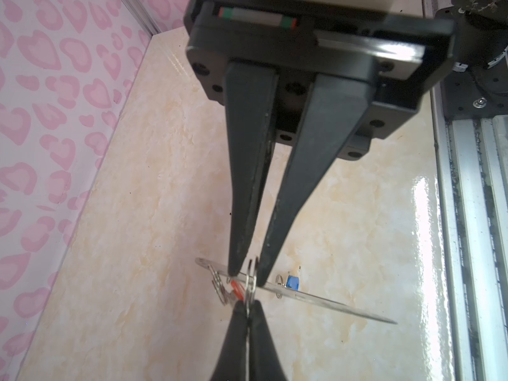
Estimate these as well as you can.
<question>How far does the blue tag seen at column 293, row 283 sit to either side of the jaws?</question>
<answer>Right by 7.0 centimetres.</answer>
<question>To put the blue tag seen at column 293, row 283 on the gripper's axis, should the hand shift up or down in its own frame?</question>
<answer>Down.</answer>
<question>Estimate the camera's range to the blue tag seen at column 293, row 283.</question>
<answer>About 30.5 centimetres.</answer>
